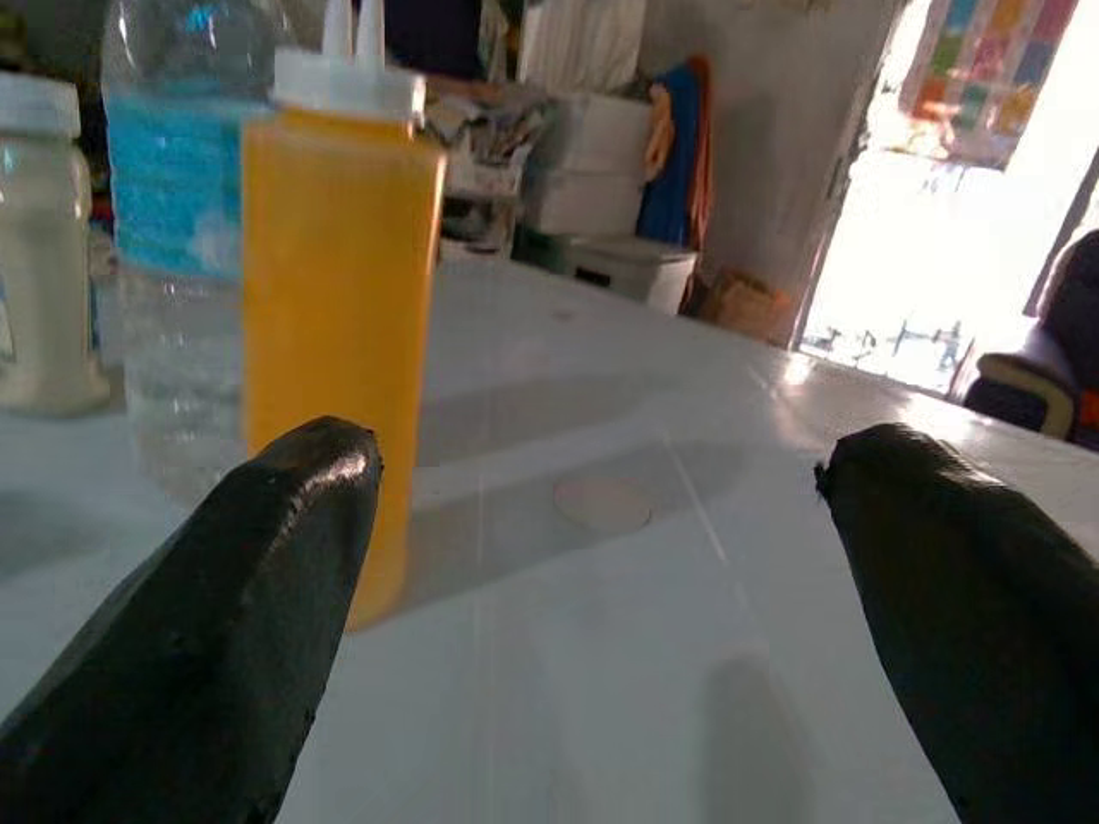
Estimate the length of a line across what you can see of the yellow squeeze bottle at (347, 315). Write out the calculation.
Actual size ≈ 4.6 cm
Edges: (244, 315), (428, 315)
Size in the image = 428 − 244 = 184 px
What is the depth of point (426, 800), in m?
0.164
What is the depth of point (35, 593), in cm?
20.4
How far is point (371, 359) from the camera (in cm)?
17.8
